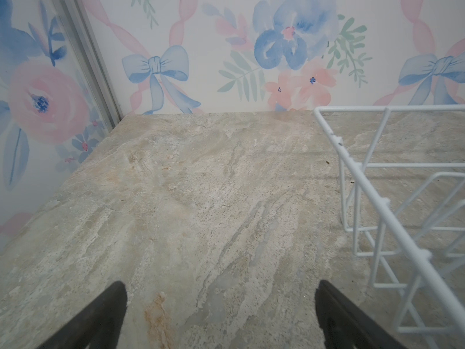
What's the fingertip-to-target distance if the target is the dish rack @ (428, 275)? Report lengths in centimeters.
8.0 centimeters.

